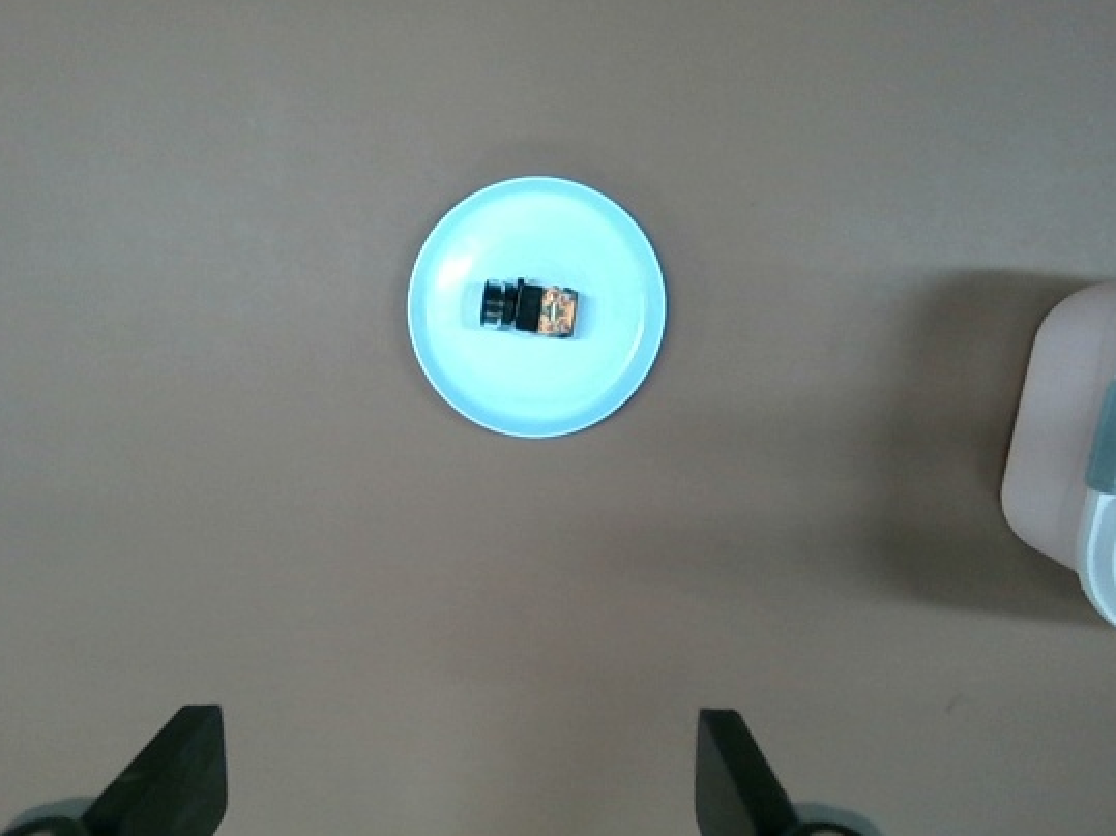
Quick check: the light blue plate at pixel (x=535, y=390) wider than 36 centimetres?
no
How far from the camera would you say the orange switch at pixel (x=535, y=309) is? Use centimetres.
56.1 centimetres
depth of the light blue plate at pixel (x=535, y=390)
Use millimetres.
599 millimetres
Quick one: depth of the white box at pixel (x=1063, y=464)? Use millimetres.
507 millimetres
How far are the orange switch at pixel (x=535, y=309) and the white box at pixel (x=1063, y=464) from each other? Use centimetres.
35.6 centimetres
